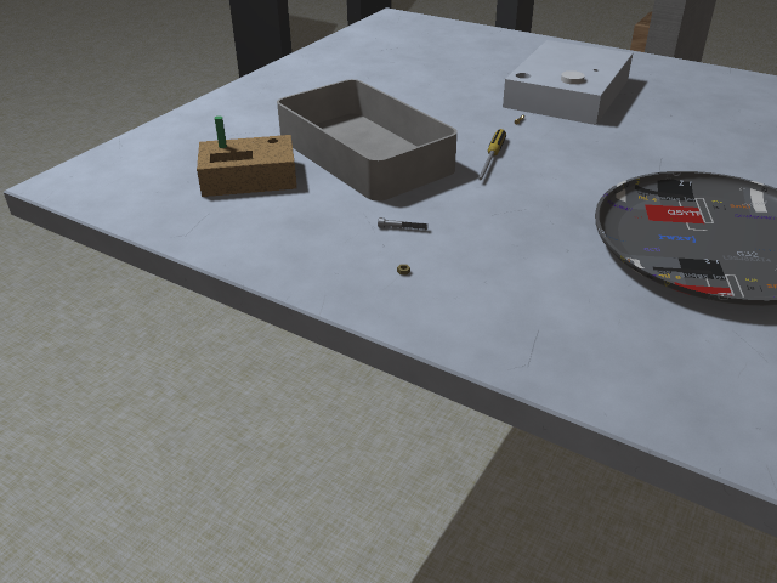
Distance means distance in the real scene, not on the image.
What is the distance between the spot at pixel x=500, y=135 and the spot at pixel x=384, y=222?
Roughly 212 mm
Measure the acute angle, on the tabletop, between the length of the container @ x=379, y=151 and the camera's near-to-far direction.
Roughly 37°
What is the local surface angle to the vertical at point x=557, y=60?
Roughly 90°
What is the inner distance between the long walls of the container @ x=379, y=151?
Roughly 104 mm
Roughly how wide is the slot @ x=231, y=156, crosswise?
Roughly 20 mm
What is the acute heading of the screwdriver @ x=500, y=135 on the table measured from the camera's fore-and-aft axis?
Roughly 18°
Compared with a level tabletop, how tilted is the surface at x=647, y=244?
Roughly 0°
